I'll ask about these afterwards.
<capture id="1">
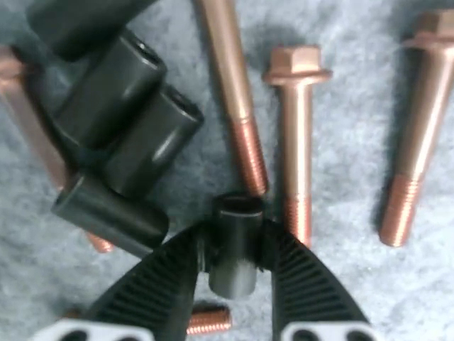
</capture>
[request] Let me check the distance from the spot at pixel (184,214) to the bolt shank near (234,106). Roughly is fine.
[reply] 4 centimetres
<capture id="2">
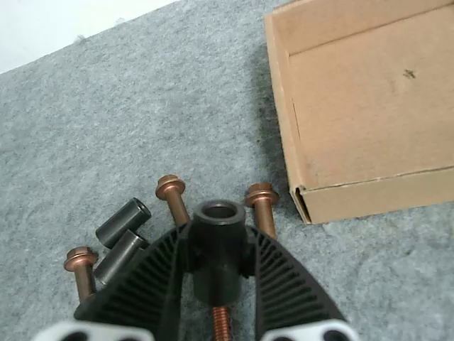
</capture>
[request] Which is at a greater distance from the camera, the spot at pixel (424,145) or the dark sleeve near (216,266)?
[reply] The spot at pixel (424,145)
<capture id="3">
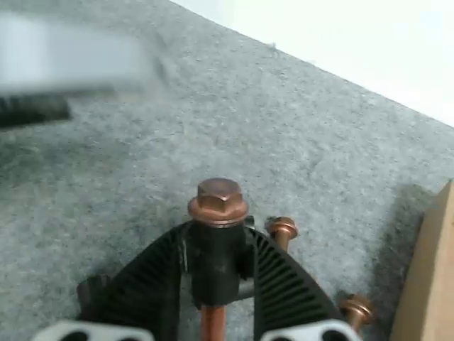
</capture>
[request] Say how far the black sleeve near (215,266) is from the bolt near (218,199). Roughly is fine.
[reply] 2 centimetres
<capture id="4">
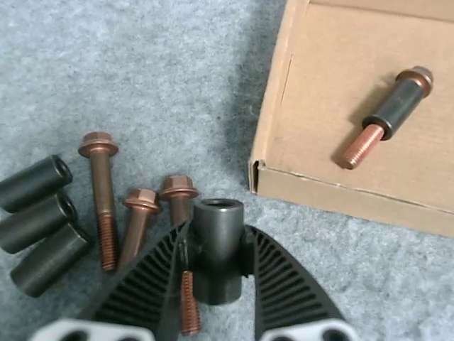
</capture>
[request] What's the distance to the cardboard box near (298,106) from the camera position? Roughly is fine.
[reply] 19 centimetres
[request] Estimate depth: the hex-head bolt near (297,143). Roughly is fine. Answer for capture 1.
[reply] 10 centimetres
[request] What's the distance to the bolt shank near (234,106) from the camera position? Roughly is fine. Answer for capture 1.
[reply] 10 centimetres
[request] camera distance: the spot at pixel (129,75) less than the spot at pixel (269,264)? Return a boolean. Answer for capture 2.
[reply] False
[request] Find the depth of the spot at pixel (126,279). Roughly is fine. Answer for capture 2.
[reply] 9 centimetres
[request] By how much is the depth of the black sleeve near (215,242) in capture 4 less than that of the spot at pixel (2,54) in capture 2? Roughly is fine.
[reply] 32 centimetres
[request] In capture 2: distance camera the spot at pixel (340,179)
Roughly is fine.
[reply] 19 centimetres
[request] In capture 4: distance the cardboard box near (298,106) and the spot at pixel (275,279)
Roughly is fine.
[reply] 12 centimetres
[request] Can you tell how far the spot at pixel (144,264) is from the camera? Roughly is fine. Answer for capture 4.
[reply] 10 centimetres
